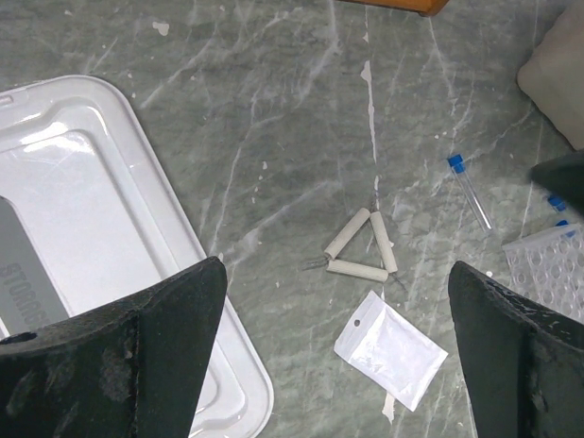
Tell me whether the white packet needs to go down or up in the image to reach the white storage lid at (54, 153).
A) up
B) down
A
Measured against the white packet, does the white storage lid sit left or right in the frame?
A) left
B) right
A
